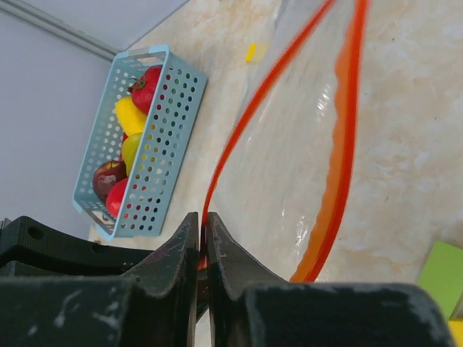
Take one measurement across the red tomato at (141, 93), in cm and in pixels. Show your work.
Actual size: about 6.6 cm
Edge pixels: (137, 107), (149, 68)
Size in the image = sqrt((149 - 137)^2 + (107 - 68)^2) = 41 px
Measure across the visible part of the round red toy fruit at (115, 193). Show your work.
Actual size: about 5.2 cm
Edge pixels: (110, 214), (119, 181)
Size in the image = sqrt((119 - 110)^2 + (214 - 181)^2) = 34 px
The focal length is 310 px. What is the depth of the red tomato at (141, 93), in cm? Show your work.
Depth = focal length * actual size / size in the image = 310 * 6.6 / 41 = 49.9 cm
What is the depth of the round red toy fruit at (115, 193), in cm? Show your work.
Depth = focal length * actual size / size in the image = 310 * 5.2 / 34 = 47.4 cm
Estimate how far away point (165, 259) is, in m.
0.09
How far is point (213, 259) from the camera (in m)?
0.09
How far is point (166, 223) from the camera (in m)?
0.49
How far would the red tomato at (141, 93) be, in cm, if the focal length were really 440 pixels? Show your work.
Depth = focal length * actual size / size in the image = 440 * 6.6 / 41 = 70.8 cm
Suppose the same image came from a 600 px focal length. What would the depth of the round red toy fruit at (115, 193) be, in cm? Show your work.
Depth = focal length * actual size / size in the image = 600 * 5.2 / 34 = 91.8 cm
